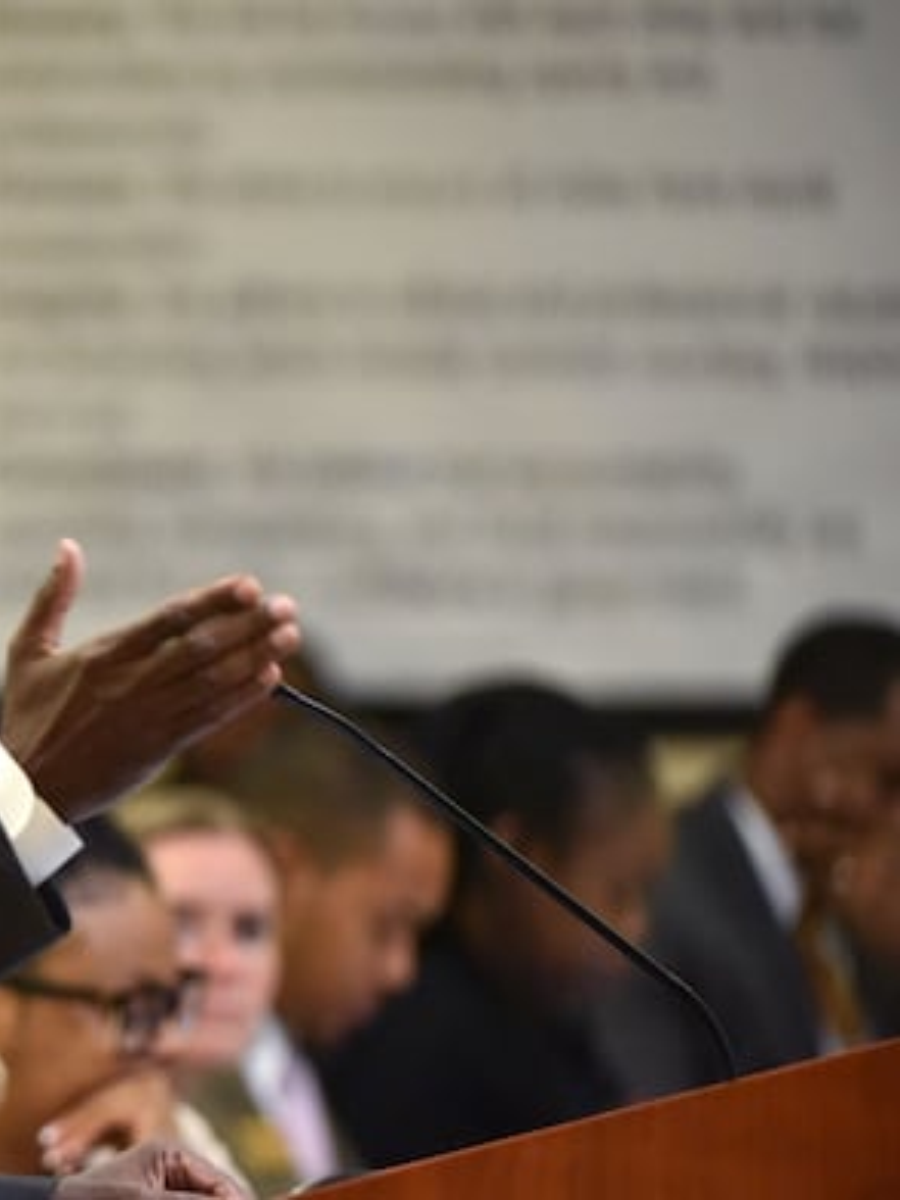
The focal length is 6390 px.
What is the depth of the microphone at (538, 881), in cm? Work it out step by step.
Edges: (292, 685), (742, 1071)
Physical span parallel to the image plane ≈ 38.7 cm
Span in the image = √((742 - 292)² + (1071 - 685)²) = 593 px
Distance = focal length × physical span / span in the image = 6390 × 38.7 / 593 = 417.0 cm
